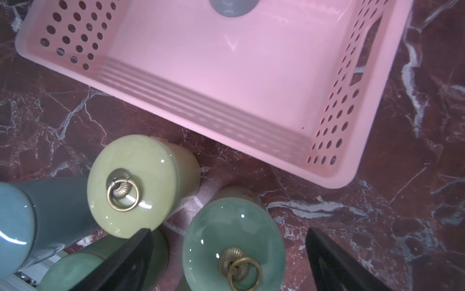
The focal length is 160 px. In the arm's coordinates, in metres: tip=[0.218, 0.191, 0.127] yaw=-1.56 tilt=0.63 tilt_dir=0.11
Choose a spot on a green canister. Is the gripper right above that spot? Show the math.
Green canister: pixel (234, 241)
Spot straight below the gripper: (232, 221)
Error right in the picture ≈ 0.002 m
Error up in the picture ≈ -0.012 m
Picture right, in the arm's axes = (cos(yaw), sin(yaw)) = (cos(-1.56), sin(-1.56)) = (0.011, -1.000)
Picture up, in the arm's axes = (-sin(yaw), cos(yaw)) = (1.000, 0.011)
Move = error right × picture right + error up × picture up = 0.002 × (0.011, -1.000) + (-0.012) × (1.000, 0.011) = (-0.012, -0.002) m
Target = tip + move = (0.218, 0.191) + (-0.012, -0.002) = (0.206, 0.189) m
Length of the move = √((-0.012)² + (-0.002)²) = 0.012 m
Lined up (within 0.02 m)? 0.012 < 0.02, so yes
